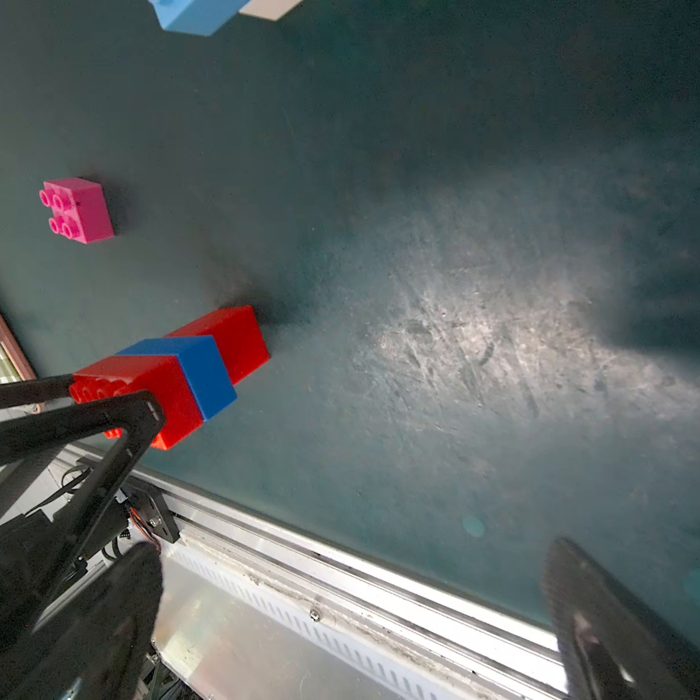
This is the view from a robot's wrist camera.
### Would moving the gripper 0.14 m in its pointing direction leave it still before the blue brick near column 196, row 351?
no

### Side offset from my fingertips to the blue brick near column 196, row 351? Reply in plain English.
Measured left/right from the fingertips, the blue brick near column 196, row 351 sits 0.066 m left.

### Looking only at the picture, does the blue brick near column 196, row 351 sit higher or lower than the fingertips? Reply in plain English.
The blue brick near column 196, row 351 is higher in the picture.

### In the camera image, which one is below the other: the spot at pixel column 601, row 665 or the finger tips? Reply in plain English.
In the camera image, the spot at pixel column 601, row 665 is below the finger tips.

